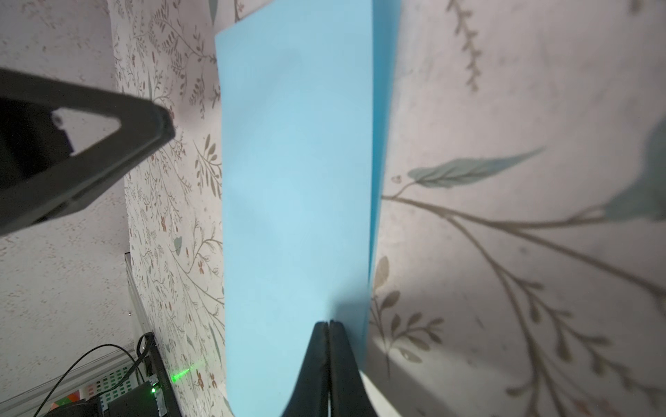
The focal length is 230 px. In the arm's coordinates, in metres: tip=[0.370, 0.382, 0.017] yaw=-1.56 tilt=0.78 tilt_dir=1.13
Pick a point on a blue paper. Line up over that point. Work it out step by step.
Blue paper: at (306, 96)
Going straight down, the gripper lands at: (335, 330)
Gap right in the image ≈ -0.012 m
Gap up in the image ≈ 0.088 m
Image right, in the arm's axes = (cos(yaw), sin(yaw)) = (cos(-1.56), sin(-1.56)) = (0.011, -1.000)
Image up, in the arm's axes = (-sin(yaw), cos(yaw)) = (1.000, 0.011)
Move = gap right × image right + gap up × image up = -0.012 × (0.011, -1.000) + 0.088 × (1.000, 0.011) = (0.088, 0.013) m
New position = tip + move = (0.370, 0.382) + (0.088, 0.013) = (0.458, 0.395) m
Distance to move = √(0.088² + 0.013²) = 0.089 m
Lined up to begin with (within 0.02 m)? 0.089 ≥ 0.02, so no
